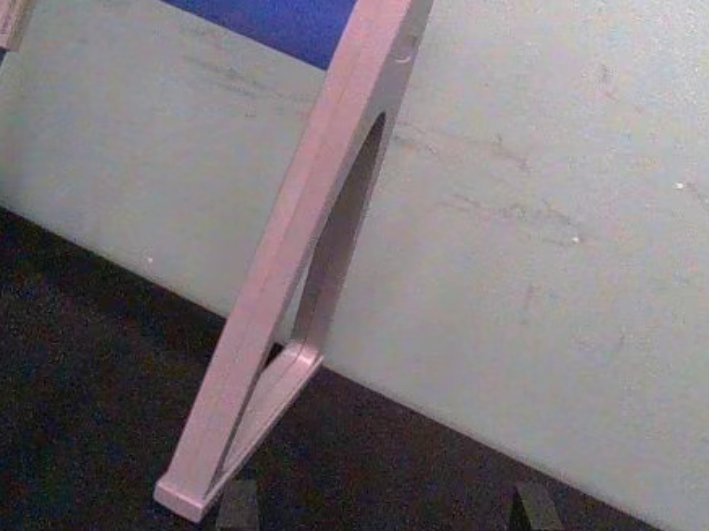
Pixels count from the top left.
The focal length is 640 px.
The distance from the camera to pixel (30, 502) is 27.3 cm.
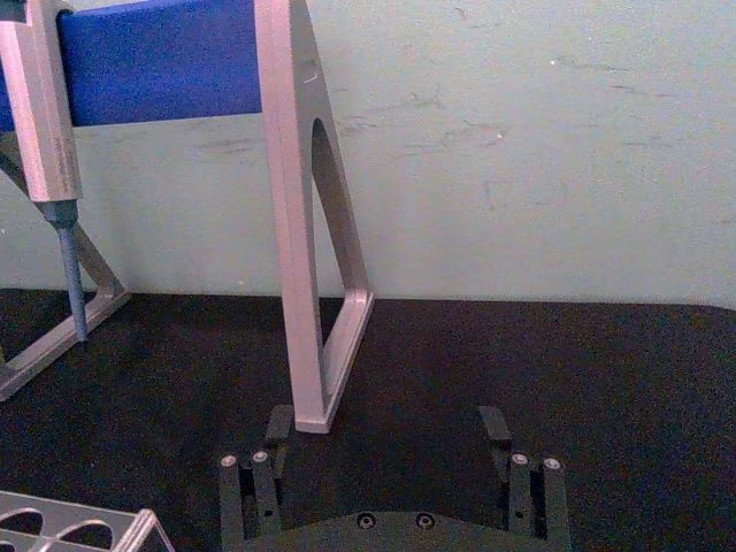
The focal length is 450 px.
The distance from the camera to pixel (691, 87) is 32.3 cm.
